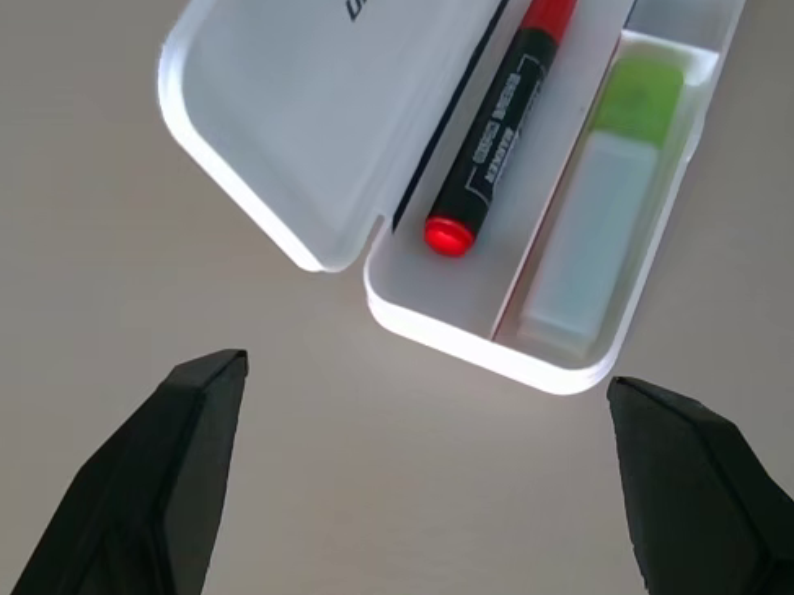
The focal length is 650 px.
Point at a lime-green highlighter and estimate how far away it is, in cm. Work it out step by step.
Position in the image: (612, 178)
Edges: (568, 189), (639, 214)
Apparent span = sqrt((639 - 568)**2 + (214 - 189)**2) = 75 px
Physical span ~ 2.6 cm
Distance = focal length * physical span / apparent span = 650 * 2.6 / 75 = 22.5 cm
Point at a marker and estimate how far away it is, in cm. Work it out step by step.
Position in the image: (460, 207)
Edges: (481, 105), (522, 124)
Apparent span = sqrt((522 - 481)**2 + (124 - 105)**2) = 45 px
Physical span ~ 1.6 cm
Distance = focal length * physical span / apparent span = 650 * 1.6 / 45 = 23.1 cm
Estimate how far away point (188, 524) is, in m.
0.08
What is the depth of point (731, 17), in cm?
24.6
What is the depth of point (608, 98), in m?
0.23
